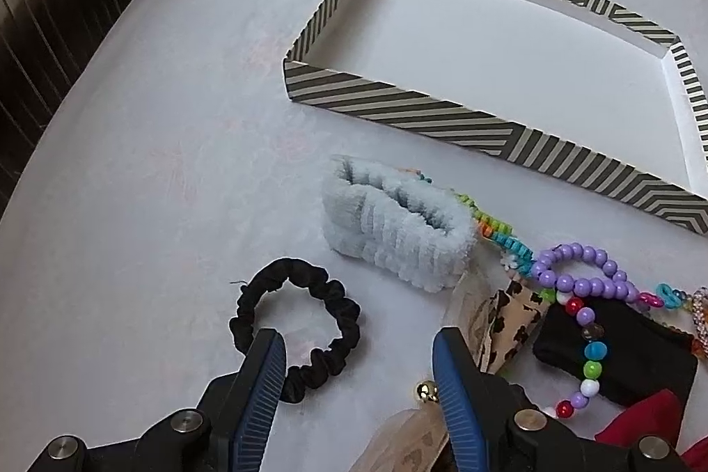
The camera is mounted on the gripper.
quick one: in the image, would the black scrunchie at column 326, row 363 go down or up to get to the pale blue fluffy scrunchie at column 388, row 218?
up
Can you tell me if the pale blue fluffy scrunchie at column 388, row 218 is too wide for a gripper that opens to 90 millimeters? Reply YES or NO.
NO
